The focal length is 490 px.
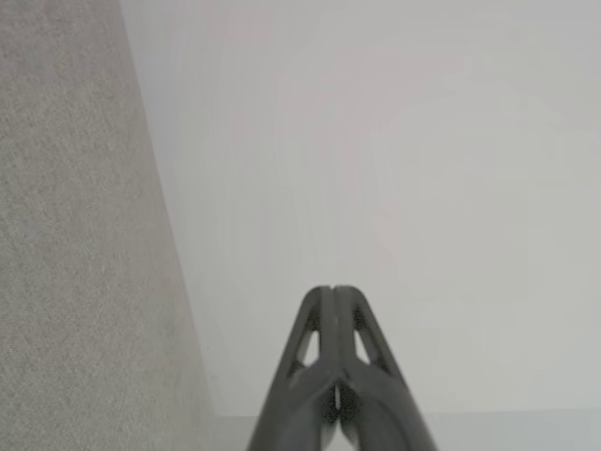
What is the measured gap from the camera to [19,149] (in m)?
0.230

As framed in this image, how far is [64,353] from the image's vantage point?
0.850 feet

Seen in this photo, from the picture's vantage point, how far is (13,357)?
22.0 centimetres

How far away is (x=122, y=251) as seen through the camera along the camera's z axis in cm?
33.2

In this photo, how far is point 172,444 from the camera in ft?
1.368

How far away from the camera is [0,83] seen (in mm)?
218

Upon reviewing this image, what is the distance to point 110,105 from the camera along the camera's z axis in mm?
324

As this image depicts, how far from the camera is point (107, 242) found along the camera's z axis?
31.1cm
